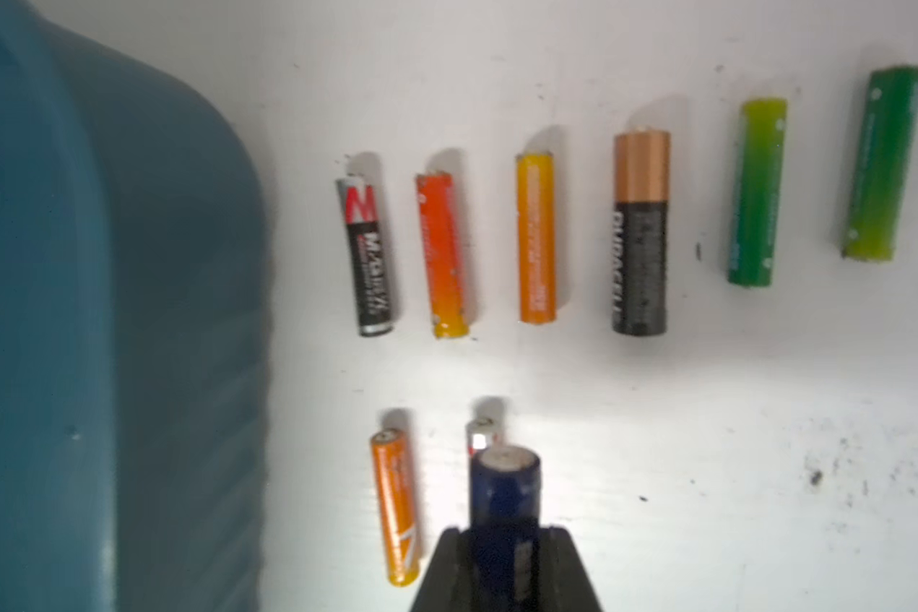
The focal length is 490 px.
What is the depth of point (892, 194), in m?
0.115
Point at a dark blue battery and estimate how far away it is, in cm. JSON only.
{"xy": [507, 486], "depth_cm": 8.1}
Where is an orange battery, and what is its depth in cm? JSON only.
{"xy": [396, 506], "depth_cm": 14.3}
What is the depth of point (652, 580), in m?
0.144
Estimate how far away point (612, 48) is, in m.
0.127
